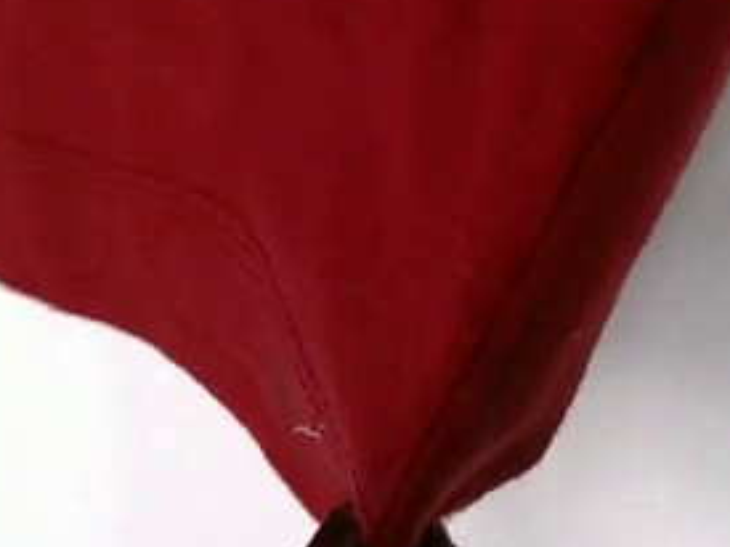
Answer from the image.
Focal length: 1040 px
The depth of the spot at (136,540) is 10.2 in.
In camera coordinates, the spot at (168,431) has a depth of 9.0 in.
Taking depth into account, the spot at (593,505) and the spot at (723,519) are 0.9 in apart.
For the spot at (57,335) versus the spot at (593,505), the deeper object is the spot at (57,335).
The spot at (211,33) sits 6.6 in from the camera.
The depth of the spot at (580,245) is 5.9 in.
